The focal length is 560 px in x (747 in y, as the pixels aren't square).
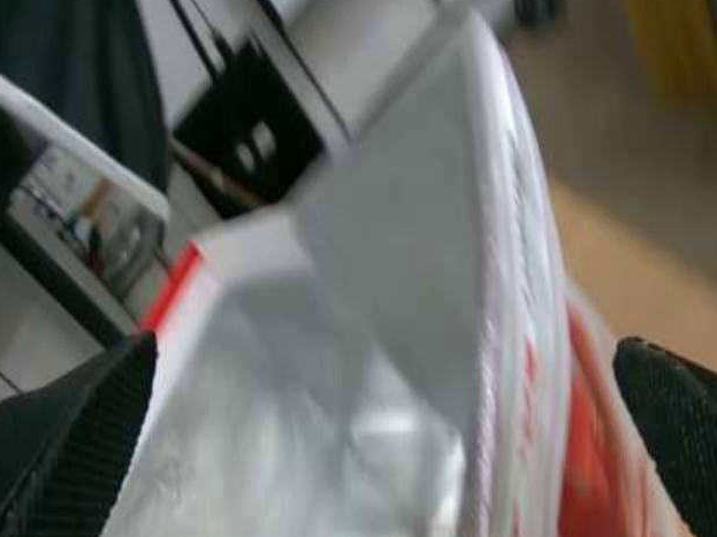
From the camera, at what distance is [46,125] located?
973 mm

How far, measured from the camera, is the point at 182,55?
237.6cm

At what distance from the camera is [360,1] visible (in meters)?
2.61

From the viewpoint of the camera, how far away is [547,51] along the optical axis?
2497 mm

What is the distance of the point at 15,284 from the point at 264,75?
156.5 centimetres

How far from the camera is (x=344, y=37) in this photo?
2.64 meters

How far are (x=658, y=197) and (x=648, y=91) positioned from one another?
428 mm

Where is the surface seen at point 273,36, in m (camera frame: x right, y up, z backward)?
(-0.382, 0.763, -2.511)

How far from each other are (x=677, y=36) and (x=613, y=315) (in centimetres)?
142.1

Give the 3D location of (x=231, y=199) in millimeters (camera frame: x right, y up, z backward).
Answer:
(-598, 235, -2613)

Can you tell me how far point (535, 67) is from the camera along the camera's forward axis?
2489 millimetres

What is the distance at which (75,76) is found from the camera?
1.02 m

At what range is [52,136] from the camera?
0.97 meters

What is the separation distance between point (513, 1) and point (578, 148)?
3.353ft

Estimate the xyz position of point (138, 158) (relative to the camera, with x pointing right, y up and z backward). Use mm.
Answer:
(-436, 161, -1095)

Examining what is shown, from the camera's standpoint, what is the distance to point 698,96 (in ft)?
5.62

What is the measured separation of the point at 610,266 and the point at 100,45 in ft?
3.12

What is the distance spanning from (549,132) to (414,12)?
89.5 cm

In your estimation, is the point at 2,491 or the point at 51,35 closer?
the point at 2,491
